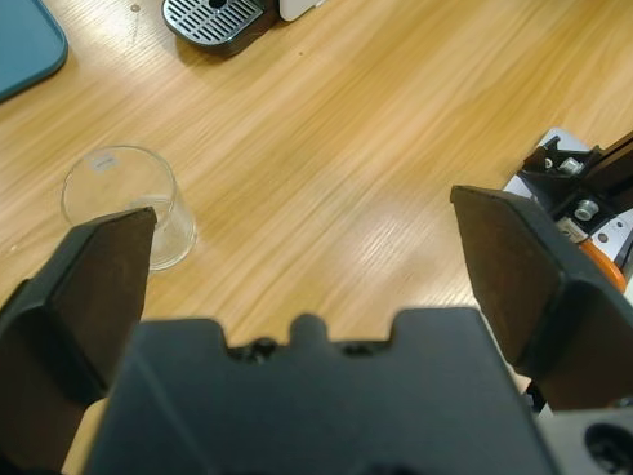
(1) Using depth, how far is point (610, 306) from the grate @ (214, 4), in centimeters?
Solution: roughly 41.4cm
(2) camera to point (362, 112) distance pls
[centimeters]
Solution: 38.0cm, roughly.
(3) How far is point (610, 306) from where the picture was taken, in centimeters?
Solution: 7.1cm, roughly.
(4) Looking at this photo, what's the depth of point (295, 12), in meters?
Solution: Looks like 0.395m.
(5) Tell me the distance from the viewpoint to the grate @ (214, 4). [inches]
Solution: It's roughly 14.6in from the lens.
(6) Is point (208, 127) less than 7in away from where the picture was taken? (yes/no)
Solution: No
